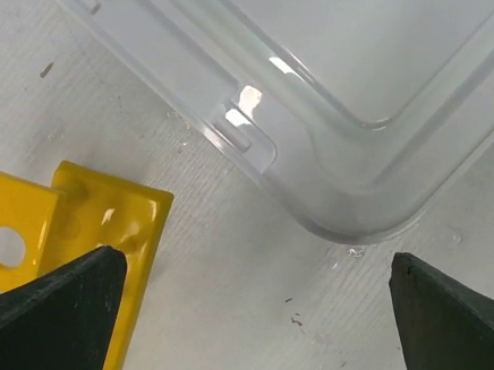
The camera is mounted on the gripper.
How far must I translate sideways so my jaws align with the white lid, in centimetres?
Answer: Right 3.0 cm.
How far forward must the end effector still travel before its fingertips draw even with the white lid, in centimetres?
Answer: 5.8 cm.
